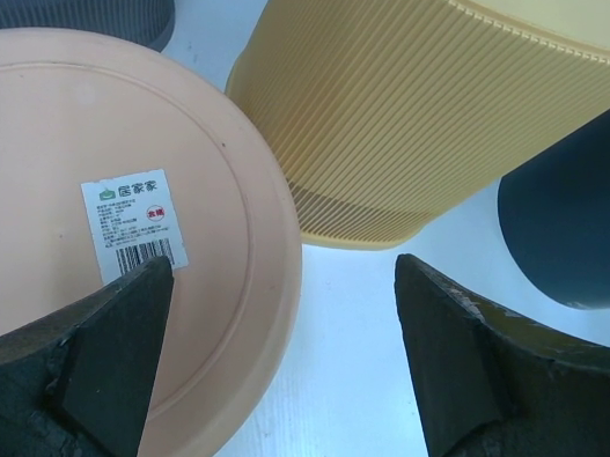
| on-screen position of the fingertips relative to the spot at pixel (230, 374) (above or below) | above |
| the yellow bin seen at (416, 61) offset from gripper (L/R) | right 6.9 centimeters |
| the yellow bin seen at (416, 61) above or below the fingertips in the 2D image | above |
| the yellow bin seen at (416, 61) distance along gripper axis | 12.4 centimeters |
